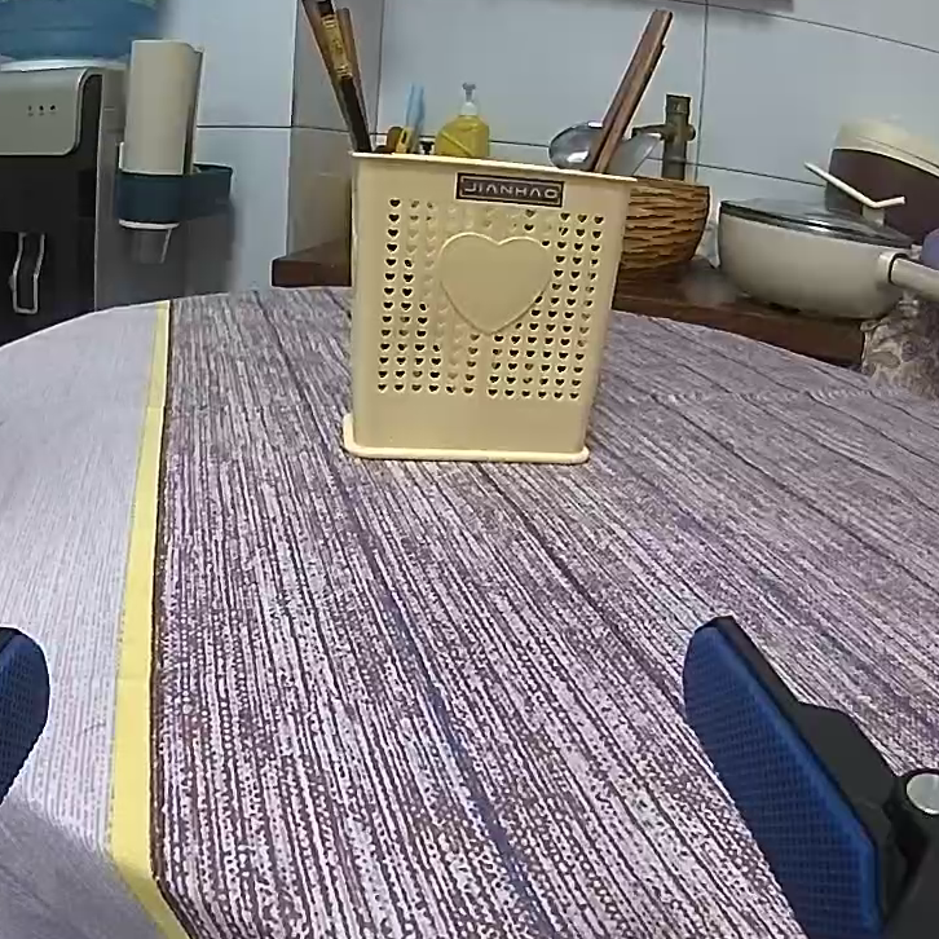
To keep the wooden handle in the shot while discarding one half, left or right, which half goes?
left
If the wooden handle were nudged toward the picture's centre line, which way would it travel, left or right?
left
